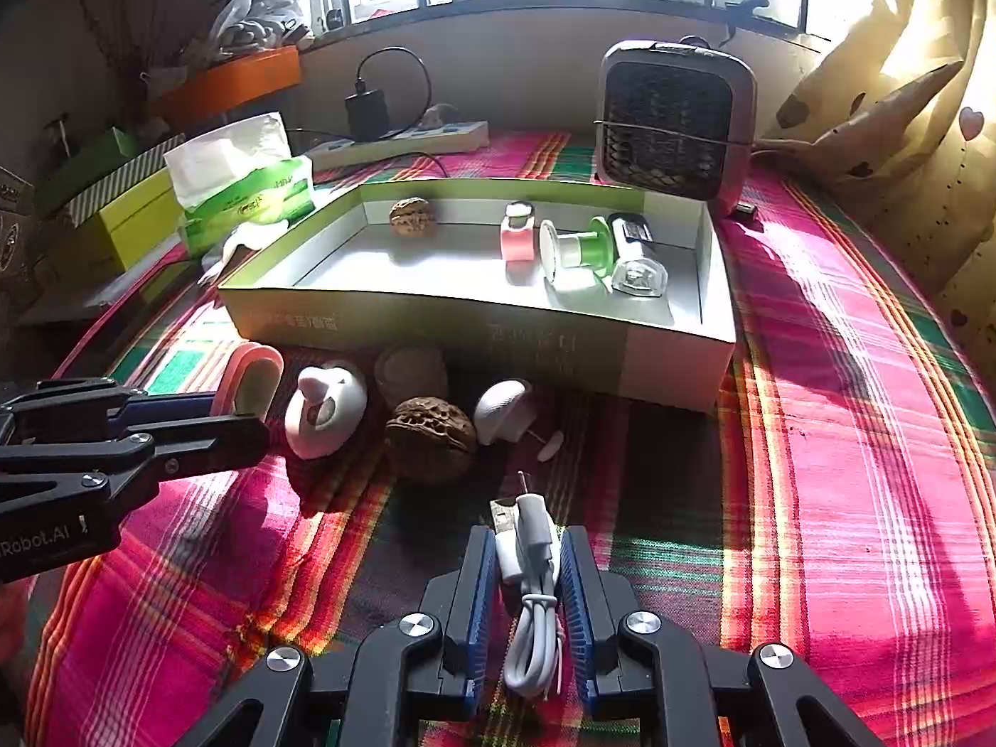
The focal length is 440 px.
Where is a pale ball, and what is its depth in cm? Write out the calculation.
Location: (413, 377)
Endpoints: (376, 382), (446, 368)
Apparent span = √((446 - 376)² + (382 - 368)²) = 71 px
Real span ≈ 2.7 cm
Distance = focal length × real span / apparent span = 440 × 2.7 / 71 = 16.7 cm
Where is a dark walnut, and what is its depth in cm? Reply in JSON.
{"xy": [431, 437], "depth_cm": 13.1}
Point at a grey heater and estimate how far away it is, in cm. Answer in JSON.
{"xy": [676, 128], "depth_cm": 23.3}
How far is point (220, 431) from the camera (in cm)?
11.5
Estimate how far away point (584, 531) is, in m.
0.113
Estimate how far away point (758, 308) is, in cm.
20.5
